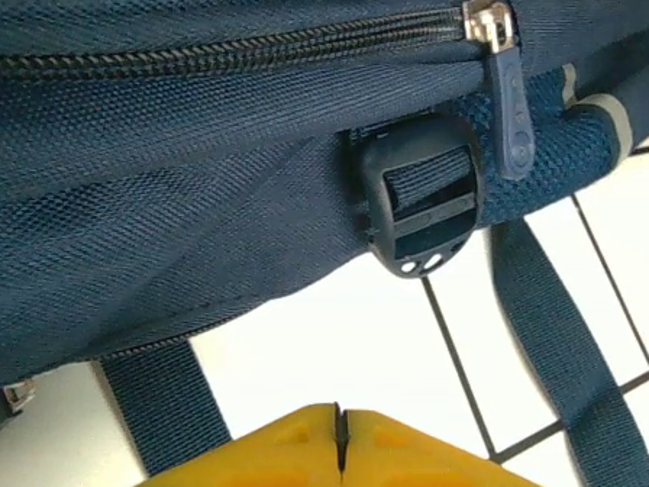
Input: Which is the closer of the two, the spot at (x=81, y=110) or the spot at (x=620, y=109)?
Output: The spot at (x=81, y=110).
Input: Is there a closed zipper in view? Yes or no?
Output: Yes.
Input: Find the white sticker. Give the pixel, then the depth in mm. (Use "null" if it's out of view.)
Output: null
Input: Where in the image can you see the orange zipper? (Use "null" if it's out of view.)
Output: null
Input: Point to a black buckle, then give the depth in mm. (Use "null" if it's out of view.)
Output: (x=417, y=206), 135 millimetres
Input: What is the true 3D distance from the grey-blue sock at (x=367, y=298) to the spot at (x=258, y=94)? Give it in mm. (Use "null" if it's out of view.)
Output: null
